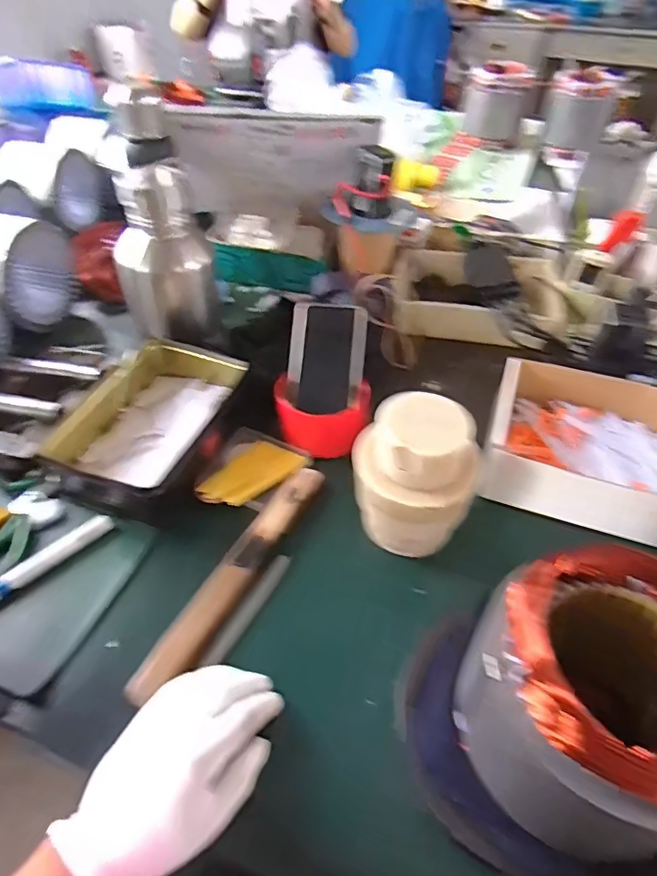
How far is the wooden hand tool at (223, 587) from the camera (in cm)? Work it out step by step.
Edge pixels: (318, 471), (136, 706)
Actual size across the line of sight: about 28.7 cm
Apparent size = sqrt((318 - 136)^2 + (706 - 471)^2) = 297 px
Focal length: about 520 px
Distance from the camera = focal length * actual size / apparent size = 520 * 28.7 / 297 = 50.2 cm
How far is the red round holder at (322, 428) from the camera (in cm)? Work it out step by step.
Edge pixels: (275, 411), (370, 411)
Actual size across the line of sight: about 11.4 cm
Apparent size = 370 - 275 = 95 px
Distance from the camera = focal length * actual size / apparent size = 520 * 11.4 / 95 = 62.4 cm
